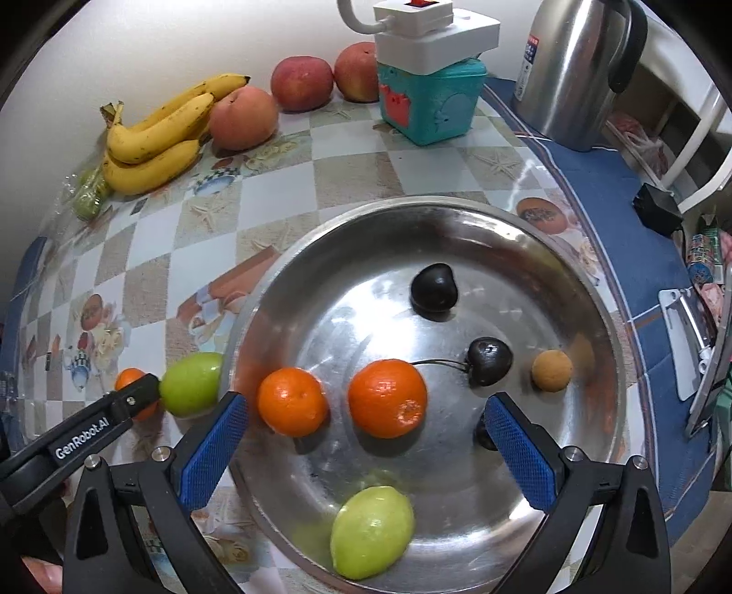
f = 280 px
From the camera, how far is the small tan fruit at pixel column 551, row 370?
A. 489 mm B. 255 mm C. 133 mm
C. 133 mm
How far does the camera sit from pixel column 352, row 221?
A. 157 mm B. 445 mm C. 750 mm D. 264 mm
A. 157 mm
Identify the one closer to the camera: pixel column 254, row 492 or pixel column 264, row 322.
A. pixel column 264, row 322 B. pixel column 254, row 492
B. pixel column 254, row 492
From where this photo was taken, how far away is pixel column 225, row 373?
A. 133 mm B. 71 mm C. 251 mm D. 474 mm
A. 133 mm
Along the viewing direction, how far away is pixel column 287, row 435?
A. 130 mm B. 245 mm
A. 130 mm
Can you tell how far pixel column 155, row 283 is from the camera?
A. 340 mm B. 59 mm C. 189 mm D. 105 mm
C. 189 mm
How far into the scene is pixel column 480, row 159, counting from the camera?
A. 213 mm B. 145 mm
A. 213 mm
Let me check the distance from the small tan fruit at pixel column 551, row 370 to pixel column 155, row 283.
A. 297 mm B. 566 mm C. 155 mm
A. 297 mm
